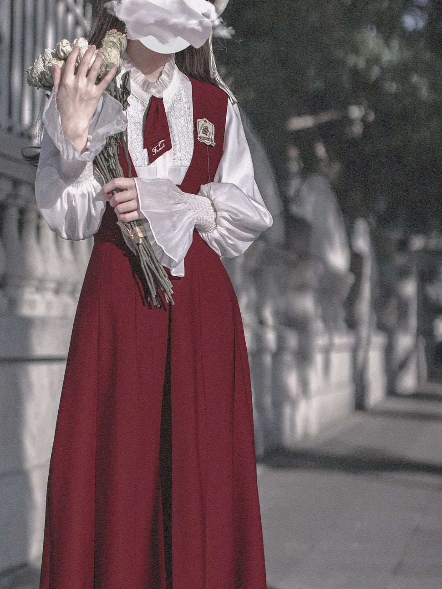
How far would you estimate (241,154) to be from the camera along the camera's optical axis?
2885mm

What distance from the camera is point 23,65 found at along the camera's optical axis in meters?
5.67

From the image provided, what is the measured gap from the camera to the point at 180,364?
8.86ft

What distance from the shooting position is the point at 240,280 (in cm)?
988

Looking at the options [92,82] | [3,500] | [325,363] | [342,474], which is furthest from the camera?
[325,363]

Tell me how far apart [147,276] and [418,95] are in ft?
42.7

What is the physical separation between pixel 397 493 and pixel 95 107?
6412 mm

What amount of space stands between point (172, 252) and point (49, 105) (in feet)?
1.49

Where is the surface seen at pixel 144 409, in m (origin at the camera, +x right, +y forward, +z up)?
(-0.19, 2.68, -0.28)

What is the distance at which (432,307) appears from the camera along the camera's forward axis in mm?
41500

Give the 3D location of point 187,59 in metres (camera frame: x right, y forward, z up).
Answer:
(-0.09, 2.91, 0.62)

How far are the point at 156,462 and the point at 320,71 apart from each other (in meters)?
10.8

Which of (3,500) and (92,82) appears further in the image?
(3,500)

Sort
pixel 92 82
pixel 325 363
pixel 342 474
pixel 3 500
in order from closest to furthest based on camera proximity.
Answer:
pixel 92 82 < pixel 3 500 < pixel 342 474 < pixel 325 363

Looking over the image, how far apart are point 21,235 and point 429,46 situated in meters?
4.37

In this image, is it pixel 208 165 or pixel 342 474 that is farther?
pixel 342 474

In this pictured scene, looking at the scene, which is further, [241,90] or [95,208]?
[241,90]

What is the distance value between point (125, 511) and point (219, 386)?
15.6 inches

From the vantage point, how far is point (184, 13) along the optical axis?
2.61 metres

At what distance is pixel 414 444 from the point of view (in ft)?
40.4

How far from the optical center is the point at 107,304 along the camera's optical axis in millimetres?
2727

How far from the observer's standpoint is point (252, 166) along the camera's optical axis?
2.86 m

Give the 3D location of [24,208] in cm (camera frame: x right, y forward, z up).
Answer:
(-106, 588, 46)
